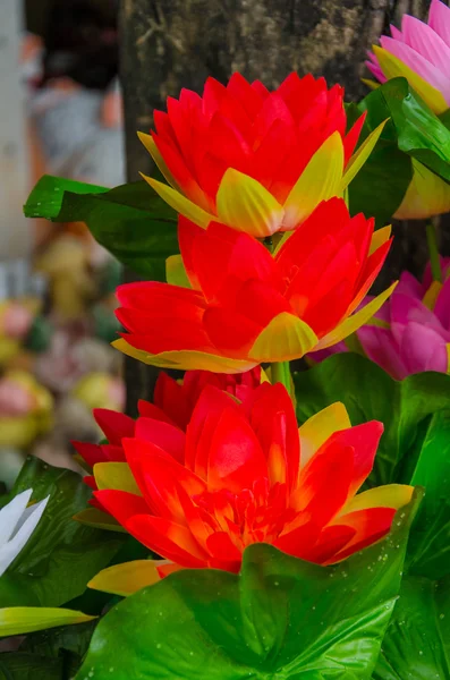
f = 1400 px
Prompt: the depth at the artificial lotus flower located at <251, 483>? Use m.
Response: 0.681

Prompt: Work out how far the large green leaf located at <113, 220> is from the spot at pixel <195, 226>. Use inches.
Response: 6.5

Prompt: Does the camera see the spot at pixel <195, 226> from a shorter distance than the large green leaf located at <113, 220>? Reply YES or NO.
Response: YES

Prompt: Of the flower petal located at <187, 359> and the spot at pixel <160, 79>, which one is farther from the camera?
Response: spot at pixel <160, 79>

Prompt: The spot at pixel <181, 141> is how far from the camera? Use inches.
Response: 29.7

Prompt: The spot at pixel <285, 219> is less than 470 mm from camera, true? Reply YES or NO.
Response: NO

